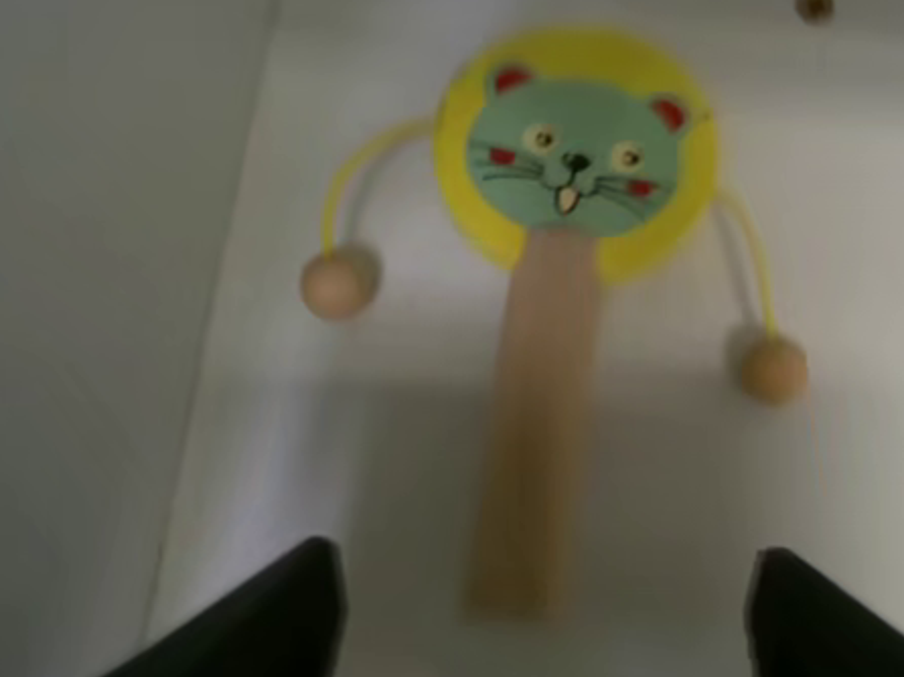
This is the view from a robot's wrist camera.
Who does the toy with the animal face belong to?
I can't tell from the photo who owns it.

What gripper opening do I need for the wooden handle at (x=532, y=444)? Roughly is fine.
15 mm.

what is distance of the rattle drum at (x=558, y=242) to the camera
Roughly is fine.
119 mm.

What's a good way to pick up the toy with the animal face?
Grip it by the wooden handle

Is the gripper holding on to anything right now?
No, nothing

